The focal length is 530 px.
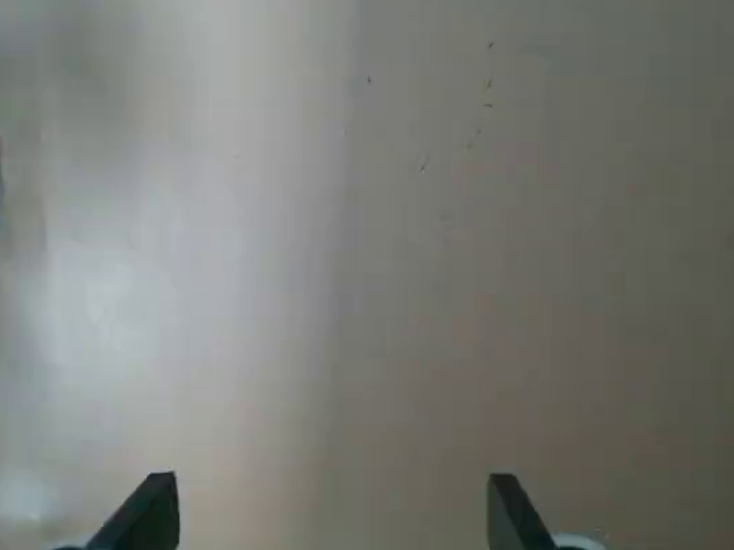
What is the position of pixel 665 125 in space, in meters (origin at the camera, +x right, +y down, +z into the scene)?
(0.294, -0.147, 0.522)

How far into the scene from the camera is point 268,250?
1.859ft

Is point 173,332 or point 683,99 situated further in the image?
point 173,332

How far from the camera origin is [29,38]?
542 millimetres

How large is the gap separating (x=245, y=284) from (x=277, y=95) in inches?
7.87

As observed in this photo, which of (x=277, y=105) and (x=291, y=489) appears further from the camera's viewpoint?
(x=291, y=489)

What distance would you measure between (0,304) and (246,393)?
298mm

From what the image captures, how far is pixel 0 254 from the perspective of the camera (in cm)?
58.3

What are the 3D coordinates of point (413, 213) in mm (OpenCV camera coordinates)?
(49, -63, 551)

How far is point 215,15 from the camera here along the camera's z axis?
52.8 centimetres

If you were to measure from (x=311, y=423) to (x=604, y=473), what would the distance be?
33.8cm

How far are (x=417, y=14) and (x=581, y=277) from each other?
31.2cm

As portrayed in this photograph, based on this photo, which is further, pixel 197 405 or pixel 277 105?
pixel 197 405

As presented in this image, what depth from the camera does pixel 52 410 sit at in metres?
0.613

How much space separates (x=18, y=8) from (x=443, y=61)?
432mm

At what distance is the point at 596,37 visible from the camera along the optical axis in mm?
512

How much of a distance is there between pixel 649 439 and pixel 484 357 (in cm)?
20.9

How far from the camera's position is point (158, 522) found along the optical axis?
4.88 inches

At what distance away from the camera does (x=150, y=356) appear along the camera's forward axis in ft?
1.950

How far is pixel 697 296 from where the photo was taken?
1.801 feet

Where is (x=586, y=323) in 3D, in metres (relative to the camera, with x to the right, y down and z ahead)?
(0.235, 0.053, 0.561)
